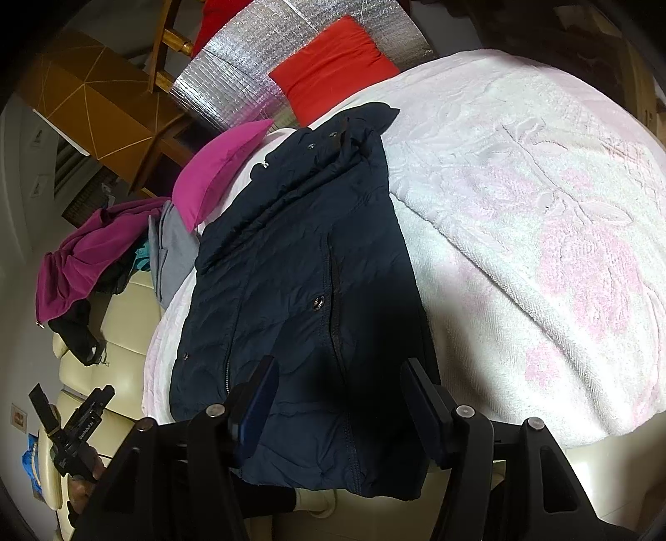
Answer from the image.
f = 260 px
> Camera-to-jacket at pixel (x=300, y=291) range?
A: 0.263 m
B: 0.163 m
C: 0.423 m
A
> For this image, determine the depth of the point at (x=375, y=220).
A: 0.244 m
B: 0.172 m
A
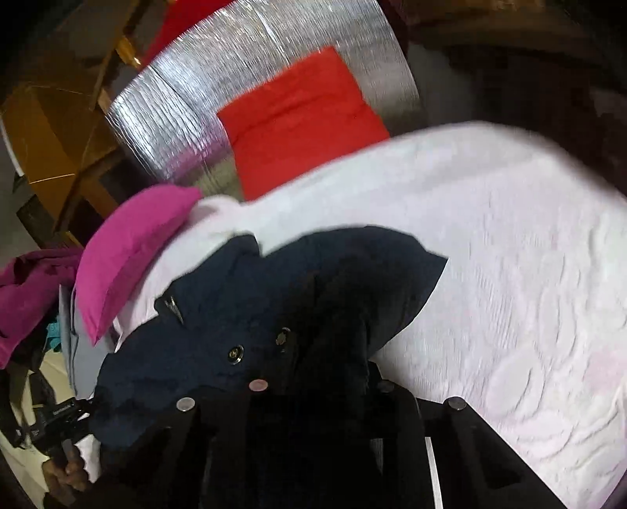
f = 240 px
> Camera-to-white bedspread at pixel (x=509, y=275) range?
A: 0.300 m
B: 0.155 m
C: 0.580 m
B
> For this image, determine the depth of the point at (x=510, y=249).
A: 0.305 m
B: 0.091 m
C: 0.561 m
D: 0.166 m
D
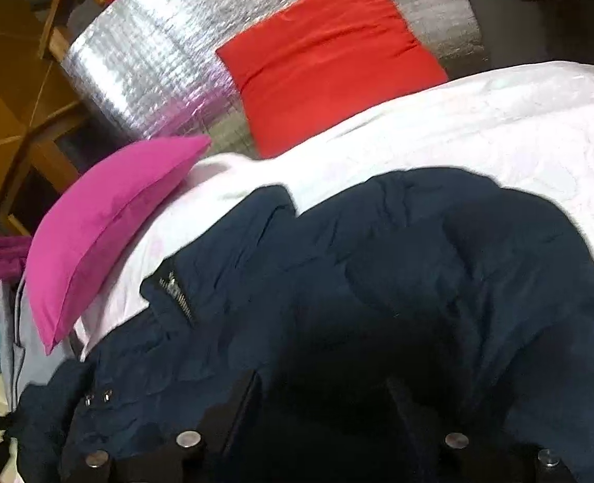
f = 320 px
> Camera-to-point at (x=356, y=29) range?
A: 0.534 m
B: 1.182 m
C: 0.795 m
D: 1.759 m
A
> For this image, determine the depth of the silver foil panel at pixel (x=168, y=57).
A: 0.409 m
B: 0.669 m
B
